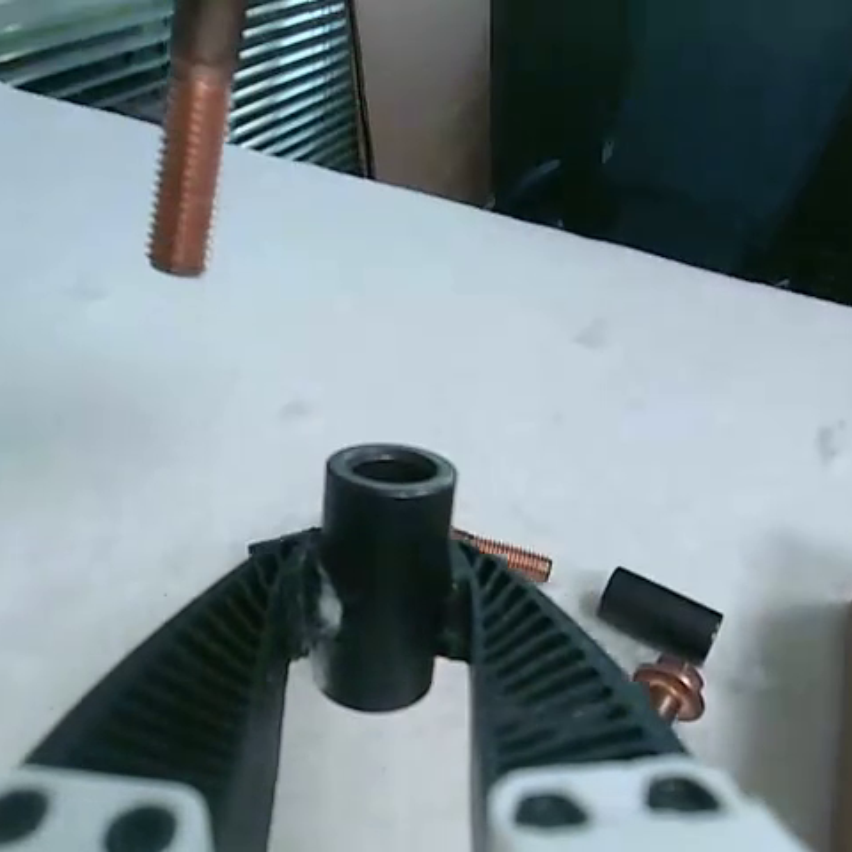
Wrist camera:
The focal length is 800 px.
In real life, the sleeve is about 4.3 cm long.
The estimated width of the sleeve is 2.0 cm.
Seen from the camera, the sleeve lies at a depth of 11.7 cm.
